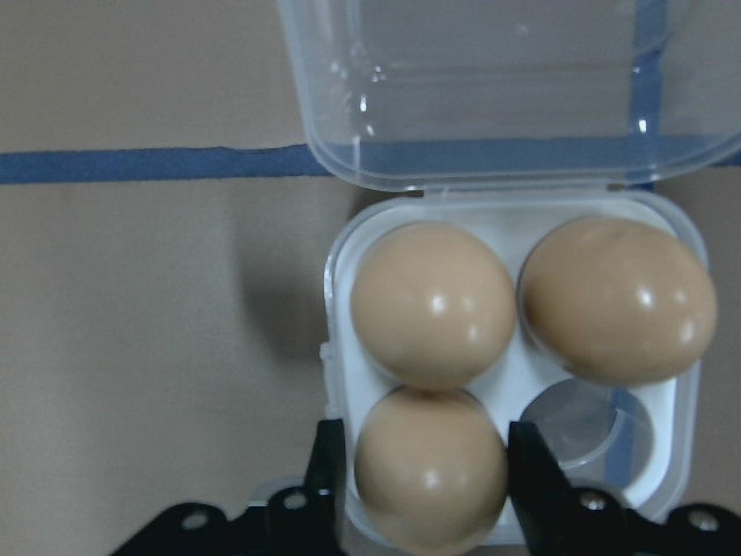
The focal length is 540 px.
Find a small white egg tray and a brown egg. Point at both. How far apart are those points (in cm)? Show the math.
Small white egg tray: pixel (513, 220), depth ≈ 14.6 cm
Brown egg: pixel (431, 458), depth ≈ 13.0 cm
Gap in the image plane ≈ 6.4 cm
Depth gap = 14.6 − 13.0 = 1.6 cm
Distance = √(gap in the image plane² + depth gap²) = √(6.4² + 1.6²) = 6.6 cm
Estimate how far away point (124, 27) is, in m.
0.169
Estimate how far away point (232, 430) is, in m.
0.194
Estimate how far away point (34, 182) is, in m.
0.178
